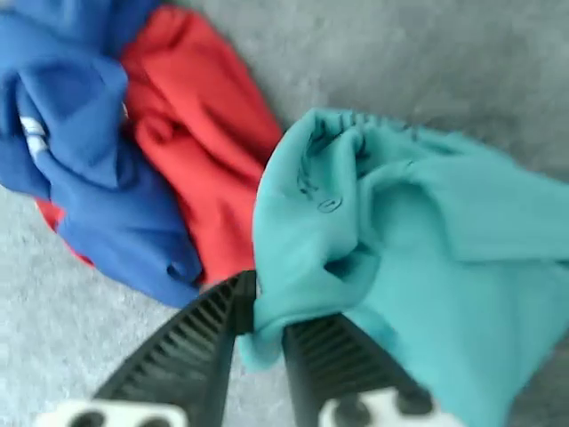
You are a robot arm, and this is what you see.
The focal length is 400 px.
Q1. Answer this for the image: point (196, 128) closer to the camera than point (559, 137)?
A: Yes
B: No
A1. A: Yes

Q2. camera to the blue shirt at (89, 160) distance pls
A: 0.09 metres
B: 0.04 metres
C: 0.02 metres
D: 0.17 metres
A2. D: 0.17 metres

Q3. If I drew a straight line from point (153, 170) to the blue shirt at (89, 160), how long would it be, in m? Round it.
A3. 0.03 metres.

Q4. Please report how much more distance separates the camera from the red shirt at (208, 169) than from point (255, 289).
A: 0.12 metres
B: 0.06 metres
A4. B: 0.06 metres

Q5. camera to point (153, 170) distance pls
A: 0.02 metres
B: 0.05 metres
C: 0.09 metres
D: 0.19 metres
A5. D: 0.19 metres

Q6. Could you check if point (543, 168) is closer to the camera than 0.15 metres?
A: No
B: Yes
A6. A: No

Q7. Tell me the distance between point (308, 57) and the red shirt at (208, 169).
A: 0.10 metres
B: 0.33 metres
C: 0.18 metres
D: 0.59 metres
A7. A: 0.10 metres

Q8. For this image, determine the depth of point (308, 57).
A: 0.24 metres
B: 0.46 metres
A8. A: 0.24 metres

